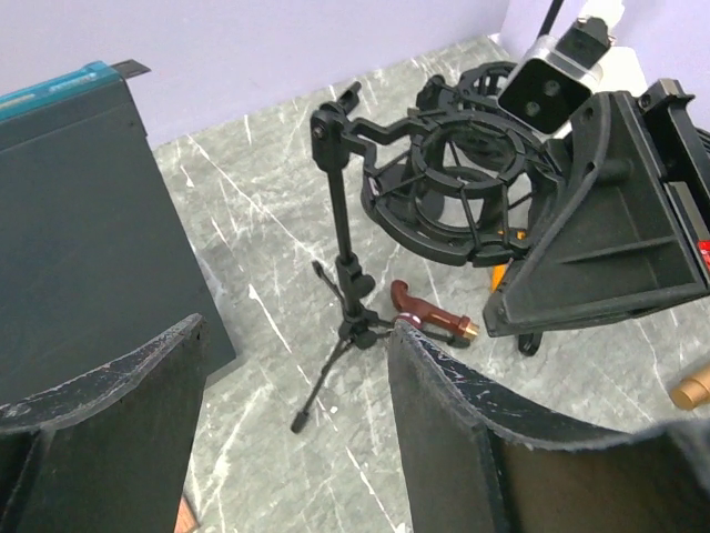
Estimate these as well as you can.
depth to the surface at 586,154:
227 millimetres
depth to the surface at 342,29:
708 millimetres
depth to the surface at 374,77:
789 millimetres
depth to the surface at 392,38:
773 millimetres
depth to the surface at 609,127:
225 millimetres
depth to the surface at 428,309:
528 millimetres
